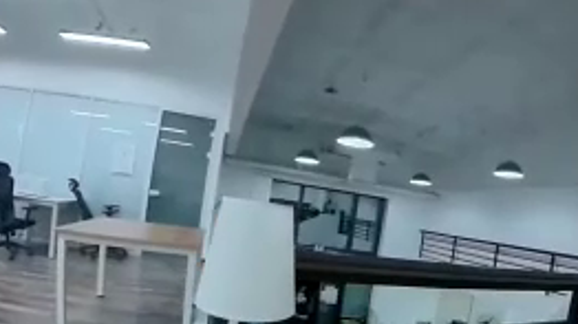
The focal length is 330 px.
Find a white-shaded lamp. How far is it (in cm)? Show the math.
Position in the image: (248, 270)
Edges: (242, 320), (262, 201)
Size in pixels = sqrt((262 - 242)**2 + (320 - 201)**2) = 121 px
True size ~ 17.2 cm
Distance from the camera = focal length * true size / size in pixels = 330 * 17.2 / 121 = 46.9 cm
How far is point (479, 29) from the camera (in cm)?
326.8
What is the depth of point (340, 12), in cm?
346.8
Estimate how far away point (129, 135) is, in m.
4.514
